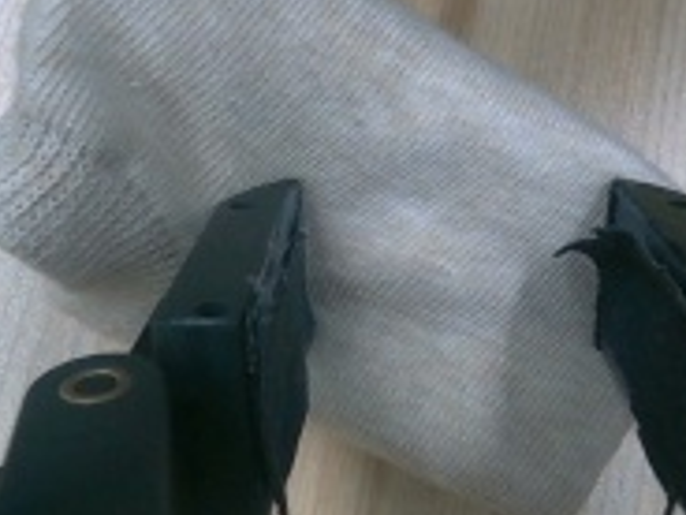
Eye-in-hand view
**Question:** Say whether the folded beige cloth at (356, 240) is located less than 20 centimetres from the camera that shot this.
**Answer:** yes

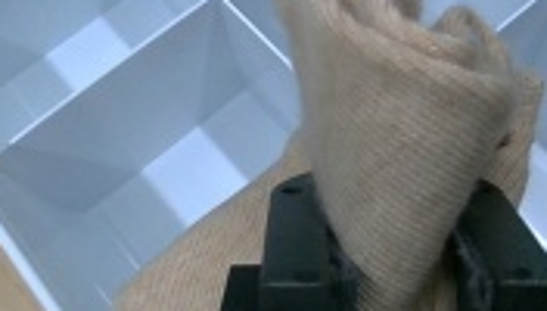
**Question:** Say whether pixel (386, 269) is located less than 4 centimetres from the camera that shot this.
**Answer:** no

